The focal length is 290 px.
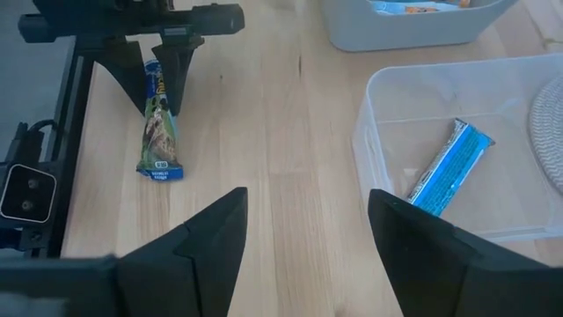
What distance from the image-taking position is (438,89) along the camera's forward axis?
0.873ft

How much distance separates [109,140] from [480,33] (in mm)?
421

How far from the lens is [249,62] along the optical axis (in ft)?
1.056

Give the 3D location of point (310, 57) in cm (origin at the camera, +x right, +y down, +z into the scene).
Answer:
(3.6, -11.4, 32.5)

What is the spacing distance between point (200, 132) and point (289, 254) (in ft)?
0.491

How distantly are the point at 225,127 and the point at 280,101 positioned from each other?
64mm

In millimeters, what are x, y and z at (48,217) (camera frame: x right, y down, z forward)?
(-204, 54, 249)

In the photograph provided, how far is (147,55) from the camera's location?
0.325m

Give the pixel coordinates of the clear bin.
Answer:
(386,105)

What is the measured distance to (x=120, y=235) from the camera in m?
0.258

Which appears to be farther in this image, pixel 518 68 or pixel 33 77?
pixel 33 77

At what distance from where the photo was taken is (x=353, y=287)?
0.800 ft

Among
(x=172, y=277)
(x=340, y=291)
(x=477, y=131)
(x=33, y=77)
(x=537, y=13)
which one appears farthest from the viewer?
(x=537, y=13)

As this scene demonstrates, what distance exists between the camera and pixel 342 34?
0.303 m

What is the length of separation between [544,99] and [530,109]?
1.9cm

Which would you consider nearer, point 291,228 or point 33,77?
point 291,228

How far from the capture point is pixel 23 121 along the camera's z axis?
0.969 ft

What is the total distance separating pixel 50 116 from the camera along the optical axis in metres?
0.297
